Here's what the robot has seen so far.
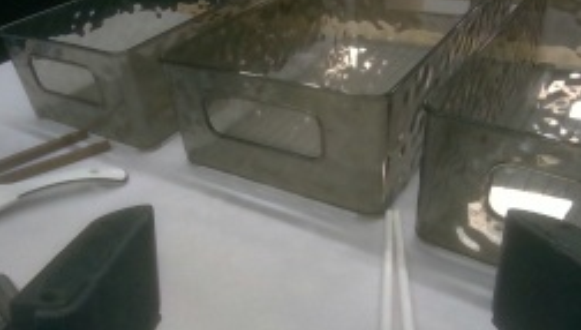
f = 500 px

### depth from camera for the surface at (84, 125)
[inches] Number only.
15.8

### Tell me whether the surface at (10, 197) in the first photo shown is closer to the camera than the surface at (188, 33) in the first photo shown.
Yes

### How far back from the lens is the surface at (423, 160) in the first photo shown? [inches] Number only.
9.4

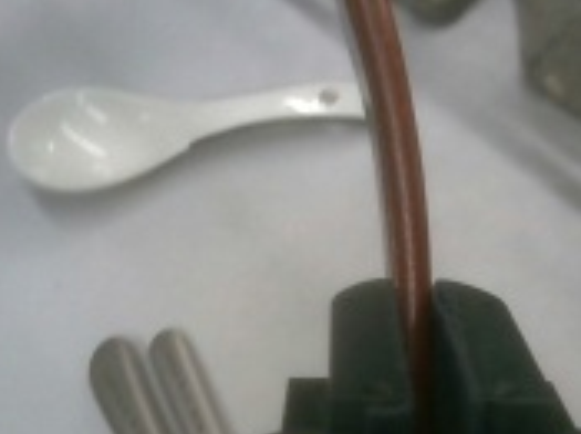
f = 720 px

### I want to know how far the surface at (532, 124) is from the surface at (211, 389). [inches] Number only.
5.1

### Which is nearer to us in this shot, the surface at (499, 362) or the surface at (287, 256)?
surface at (499, 362)

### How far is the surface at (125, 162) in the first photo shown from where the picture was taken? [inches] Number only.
14.2

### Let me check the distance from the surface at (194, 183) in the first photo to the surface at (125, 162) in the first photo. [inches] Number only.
2.5

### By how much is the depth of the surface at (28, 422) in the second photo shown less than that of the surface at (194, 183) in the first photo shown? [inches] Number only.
3.8

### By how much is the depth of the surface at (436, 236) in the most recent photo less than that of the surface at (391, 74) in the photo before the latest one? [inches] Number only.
8.6

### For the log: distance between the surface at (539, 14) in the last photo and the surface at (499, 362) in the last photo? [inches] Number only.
5.7

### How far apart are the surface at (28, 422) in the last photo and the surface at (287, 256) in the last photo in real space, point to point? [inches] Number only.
3.9

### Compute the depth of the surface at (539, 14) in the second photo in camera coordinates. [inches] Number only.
7.7

